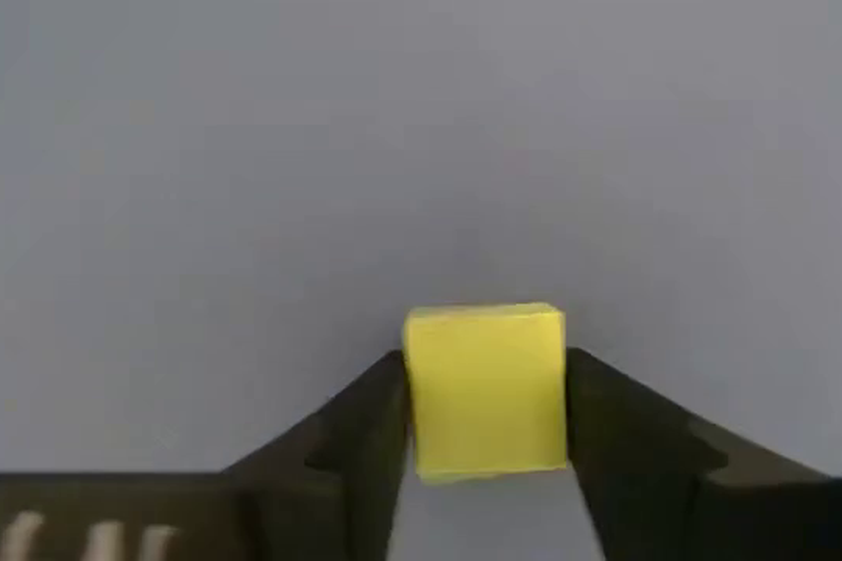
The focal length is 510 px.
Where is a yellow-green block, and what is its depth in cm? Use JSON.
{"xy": [482, 349], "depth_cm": 9.3}
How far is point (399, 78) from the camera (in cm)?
9.8
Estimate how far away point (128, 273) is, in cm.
10.0
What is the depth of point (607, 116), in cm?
10.0
